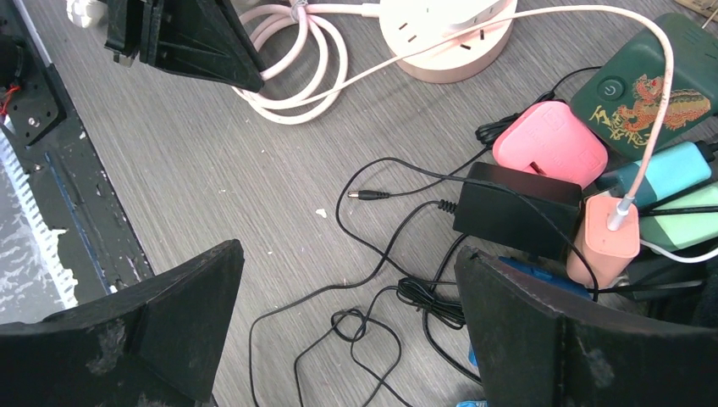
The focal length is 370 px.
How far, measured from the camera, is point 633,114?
0.694 ft

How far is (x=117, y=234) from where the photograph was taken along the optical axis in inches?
15.46

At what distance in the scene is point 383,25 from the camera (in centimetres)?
28.3

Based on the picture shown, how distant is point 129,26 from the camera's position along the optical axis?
0.230m

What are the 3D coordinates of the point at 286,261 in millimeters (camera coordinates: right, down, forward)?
(-62, 49, 333)

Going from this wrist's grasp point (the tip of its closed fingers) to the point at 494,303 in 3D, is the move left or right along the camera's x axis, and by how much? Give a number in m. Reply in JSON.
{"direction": "right", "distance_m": 0.045}

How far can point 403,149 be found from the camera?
30.5 cm

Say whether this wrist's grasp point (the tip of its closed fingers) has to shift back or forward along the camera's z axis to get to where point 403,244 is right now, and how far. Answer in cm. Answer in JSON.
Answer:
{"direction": "forward", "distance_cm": 15.3}

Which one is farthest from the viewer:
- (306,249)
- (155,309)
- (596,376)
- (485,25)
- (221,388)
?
(221,388)

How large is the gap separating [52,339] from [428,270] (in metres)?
0.265

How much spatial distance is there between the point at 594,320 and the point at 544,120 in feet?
0.680

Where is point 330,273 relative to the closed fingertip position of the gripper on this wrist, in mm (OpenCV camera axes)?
(-18, 39, 172)

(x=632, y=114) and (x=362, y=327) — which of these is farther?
(x=362, y=327)

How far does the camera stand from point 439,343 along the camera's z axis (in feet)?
0.957

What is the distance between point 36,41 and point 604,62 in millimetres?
599

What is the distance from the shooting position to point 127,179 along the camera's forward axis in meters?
0.391

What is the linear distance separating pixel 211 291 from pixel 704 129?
1.043ft

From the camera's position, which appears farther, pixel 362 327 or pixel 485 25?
pixel 362 327

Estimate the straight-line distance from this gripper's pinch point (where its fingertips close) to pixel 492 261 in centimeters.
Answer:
5.6

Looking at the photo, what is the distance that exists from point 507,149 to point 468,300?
0.505 feet

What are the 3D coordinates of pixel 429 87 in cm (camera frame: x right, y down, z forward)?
(6.2, -9.8, 30.0)

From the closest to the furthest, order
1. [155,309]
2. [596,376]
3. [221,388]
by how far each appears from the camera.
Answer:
[596,376] < [155,309] < [221,388]

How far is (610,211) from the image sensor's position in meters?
0.214

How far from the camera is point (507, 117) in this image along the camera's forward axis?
0.891ft

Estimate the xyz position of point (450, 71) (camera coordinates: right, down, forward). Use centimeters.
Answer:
(7.1, -10.2, 27.2)

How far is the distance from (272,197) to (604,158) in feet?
0.866

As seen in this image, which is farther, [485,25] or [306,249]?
[306,249]
